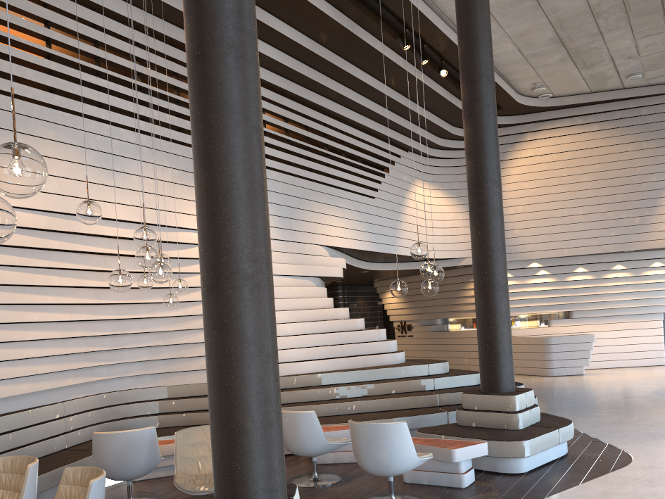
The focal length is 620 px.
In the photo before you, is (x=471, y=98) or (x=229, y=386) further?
(x=471, y=98)

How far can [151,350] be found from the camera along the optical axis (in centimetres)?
780

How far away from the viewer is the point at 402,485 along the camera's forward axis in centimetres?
575

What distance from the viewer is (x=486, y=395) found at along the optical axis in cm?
662

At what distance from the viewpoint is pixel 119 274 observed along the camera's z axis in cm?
432

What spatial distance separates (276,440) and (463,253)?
1225 cm

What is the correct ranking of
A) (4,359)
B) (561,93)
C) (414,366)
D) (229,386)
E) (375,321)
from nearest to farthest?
(229,386), (4,359), (414,366), (561,93), (375,321)

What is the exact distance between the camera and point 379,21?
31.8 ft

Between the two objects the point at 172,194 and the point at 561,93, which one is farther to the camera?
the point at 561,93

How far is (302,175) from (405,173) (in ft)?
13.6

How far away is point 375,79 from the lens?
36.7 ft

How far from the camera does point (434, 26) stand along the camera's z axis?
9.82m

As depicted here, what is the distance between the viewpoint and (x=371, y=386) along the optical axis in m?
8.26

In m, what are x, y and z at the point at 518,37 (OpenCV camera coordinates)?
(3.11, -3.52, 10.90)

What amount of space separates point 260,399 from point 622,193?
12.9m

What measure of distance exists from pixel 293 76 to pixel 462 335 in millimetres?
9074

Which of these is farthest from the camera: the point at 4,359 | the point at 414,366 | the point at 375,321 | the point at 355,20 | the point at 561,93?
the point at 375,321

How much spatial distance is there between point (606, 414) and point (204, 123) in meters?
7.85

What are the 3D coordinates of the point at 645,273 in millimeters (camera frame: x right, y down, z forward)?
(7271, 568, 14539)

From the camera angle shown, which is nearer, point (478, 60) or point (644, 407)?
point (478, 60)

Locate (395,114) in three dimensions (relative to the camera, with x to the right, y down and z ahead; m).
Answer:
(1.24, -2.63, 12.57)

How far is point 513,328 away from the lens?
15.5m

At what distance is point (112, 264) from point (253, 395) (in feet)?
14.9
